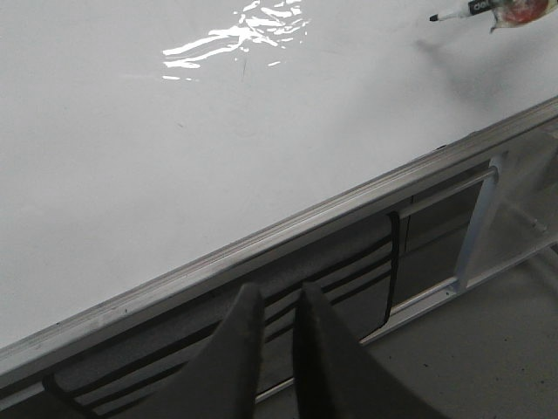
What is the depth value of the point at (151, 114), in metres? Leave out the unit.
0.310
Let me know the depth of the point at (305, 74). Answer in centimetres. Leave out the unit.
33.7
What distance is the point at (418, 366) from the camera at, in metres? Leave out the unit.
1.054
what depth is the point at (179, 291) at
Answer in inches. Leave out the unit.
13.6
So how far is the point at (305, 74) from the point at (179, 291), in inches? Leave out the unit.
7.8
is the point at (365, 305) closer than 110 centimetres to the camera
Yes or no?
Yes.
